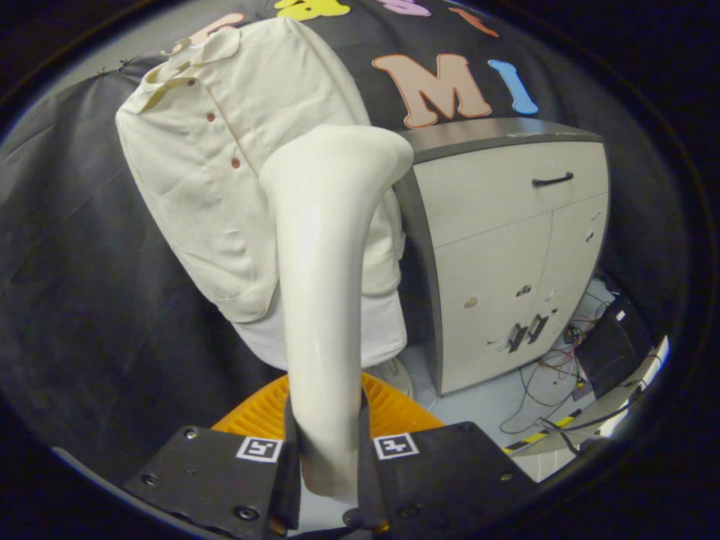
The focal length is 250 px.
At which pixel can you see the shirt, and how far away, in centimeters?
(205,173), 28.6 centimeters

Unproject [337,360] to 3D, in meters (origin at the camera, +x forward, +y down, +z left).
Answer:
(0.095, 0.043, 0.008)

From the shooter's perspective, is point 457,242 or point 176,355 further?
point 176,355

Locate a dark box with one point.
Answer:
(609,345)

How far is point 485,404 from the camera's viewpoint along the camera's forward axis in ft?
2.664

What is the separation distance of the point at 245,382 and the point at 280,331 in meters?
0.356

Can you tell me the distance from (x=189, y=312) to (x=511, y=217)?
0.732 metres

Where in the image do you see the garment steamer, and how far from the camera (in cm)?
(325, 286), 10.0 cm

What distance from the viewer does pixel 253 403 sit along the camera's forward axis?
9.3 centimetres

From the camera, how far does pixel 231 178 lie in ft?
0.967

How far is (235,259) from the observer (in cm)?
36.4

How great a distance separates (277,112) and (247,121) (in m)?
0.046

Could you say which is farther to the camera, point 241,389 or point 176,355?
point 241,389

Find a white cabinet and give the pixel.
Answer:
(505, 255)

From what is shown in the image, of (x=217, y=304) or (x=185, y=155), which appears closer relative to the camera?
(x=185, y=155)

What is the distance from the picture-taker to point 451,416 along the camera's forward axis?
0.809m

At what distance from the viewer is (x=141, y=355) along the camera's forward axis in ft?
1.222

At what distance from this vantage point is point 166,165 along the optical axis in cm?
26.6

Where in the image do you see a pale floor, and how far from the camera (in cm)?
(482, 405), 81.3 cm

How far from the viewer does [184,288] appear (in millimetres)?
506

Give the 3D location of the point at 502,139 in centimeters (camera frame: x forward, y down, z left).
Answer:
(25.6, -21.3, -21.0)

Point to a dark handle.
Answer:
(544,183)

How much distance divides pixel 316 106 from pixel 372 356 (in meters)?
0.482
